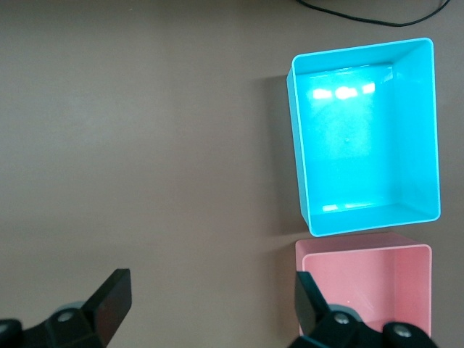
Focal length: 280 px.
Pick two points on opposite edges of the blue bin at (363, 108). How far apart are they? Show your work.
Real size: about 32.1 cm
Edges: (358, 47), (377, 227)
Size in pixels = sqrt((377 - 358)^2 + (227 - 47)^2) = 181 px
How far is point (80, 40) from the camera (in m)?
0.56
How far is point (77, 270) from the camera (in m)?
0.61
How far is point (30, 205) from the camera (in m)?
0.60
